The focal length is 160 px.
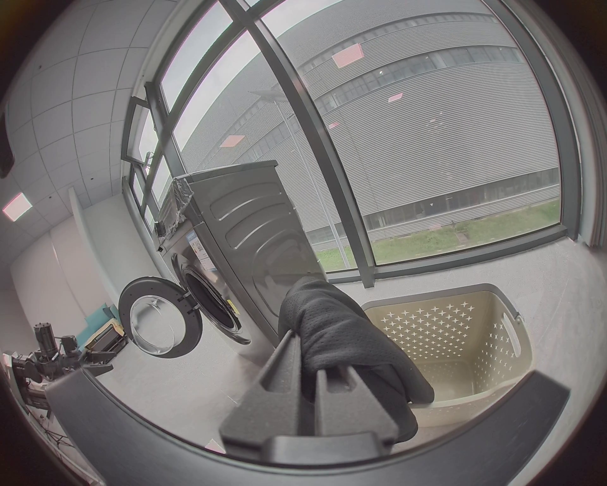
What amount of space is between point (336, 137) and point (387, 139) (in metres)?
0.270

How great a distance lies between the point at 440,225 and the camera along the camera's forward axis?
29.85 inches

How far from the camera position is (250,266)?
16.98 inches

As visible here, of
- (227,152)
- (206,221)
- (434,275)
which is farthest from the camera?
(227,152)

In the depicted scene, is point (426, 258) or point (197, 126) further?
point (197, 126)

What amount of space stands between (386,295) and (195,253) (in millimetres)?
912

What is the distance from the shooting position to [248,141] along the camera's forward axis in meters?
1.025

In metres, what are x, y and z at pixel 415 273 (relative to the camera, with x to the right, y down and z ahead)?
(0.670, 0.188, 0.860)

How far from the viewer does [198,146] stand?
4.160 ft

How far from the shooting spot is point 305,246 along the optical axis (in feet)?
2.160

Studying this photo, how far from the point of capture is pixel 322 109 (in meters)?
0.736

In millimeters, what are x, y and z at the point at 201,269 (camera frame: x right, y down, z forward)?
(-287, 74, 410)

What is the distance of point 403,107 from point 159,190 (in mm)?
3009

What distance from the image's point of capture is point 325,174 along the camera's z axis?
0.774 m

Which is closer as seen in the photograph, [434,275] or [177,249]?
[177,249]

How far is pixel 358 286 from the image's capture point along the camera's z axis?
3.348ft

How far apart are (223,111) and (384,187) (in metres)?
1.309
